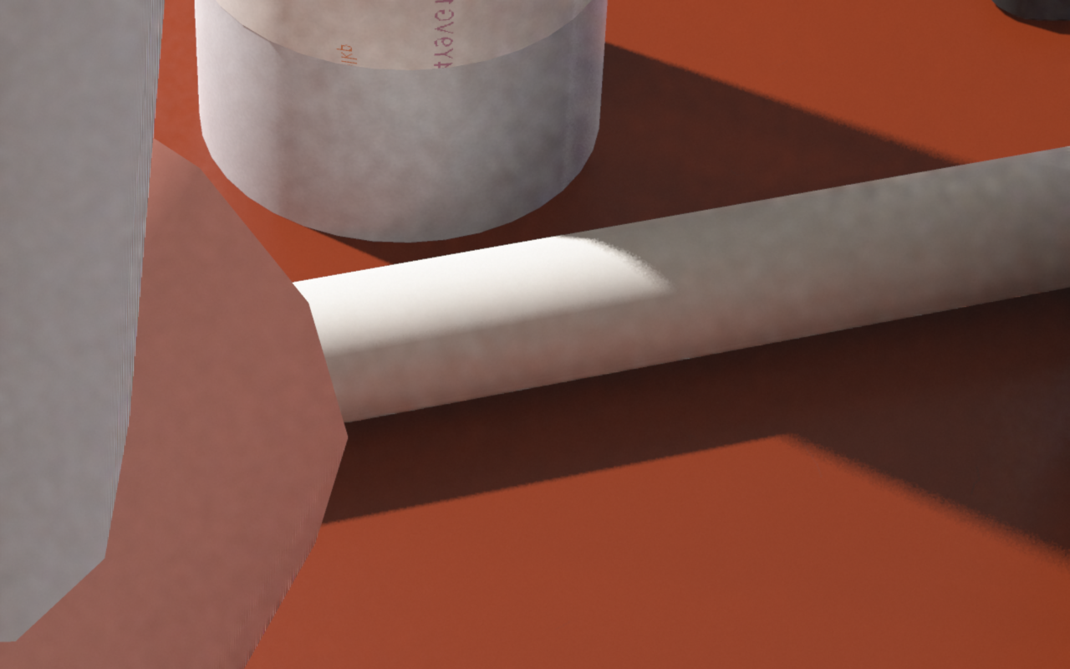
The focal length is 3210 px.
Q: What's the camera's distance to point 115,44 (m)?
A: 0.258
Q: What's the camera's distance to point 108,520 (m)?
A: 0.306
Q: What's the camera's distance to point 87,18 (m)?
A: 0.251
